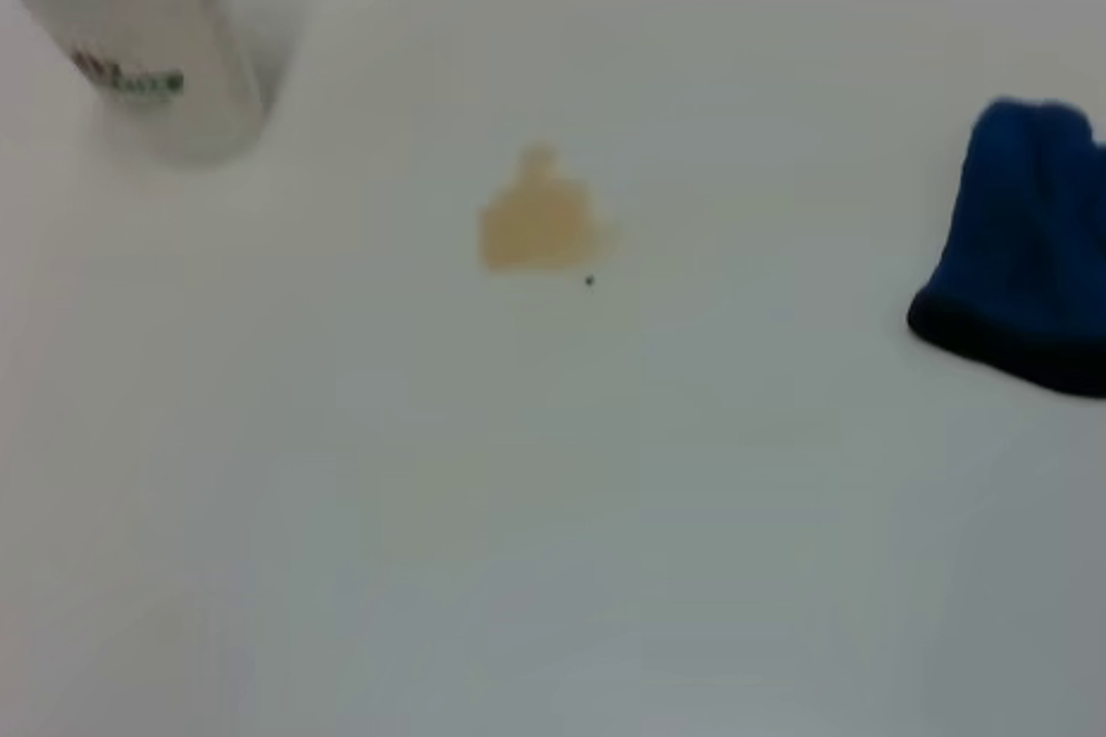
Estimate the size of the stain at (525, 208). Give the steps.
Physical span ≈ 4.5 cm
Endpoints: (485, 208), (589, 208)
Apparent span = 589 − 485 = 104 px
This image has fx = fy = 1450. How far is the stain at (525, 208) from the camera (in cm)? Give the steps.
Distance = focal length × physical span / apparent span = 1450 × 4.5 / 104 = 62.7 cm
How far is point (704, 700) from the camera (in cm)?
49.9
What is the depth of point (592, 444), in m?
0.553
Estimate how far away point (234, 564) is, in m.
0.550
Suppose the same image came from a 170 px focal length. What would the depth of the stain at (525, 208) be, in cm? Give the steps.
Distance = focal length × physical span / apparent span = 170 × 4.5 / 104 = 7.4 cm
